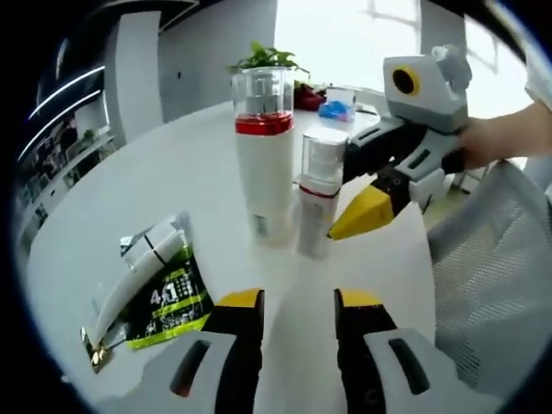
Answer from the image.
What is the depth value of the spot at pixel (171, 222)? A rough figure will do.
approximately 0.21 m
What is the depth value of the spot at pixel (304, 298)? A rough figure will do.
approximately 0.15 m
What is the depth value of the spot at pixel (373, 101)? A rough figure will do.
approximately 1.65 m
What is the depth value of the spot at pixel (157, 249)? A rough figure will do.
approximately 0.14 m
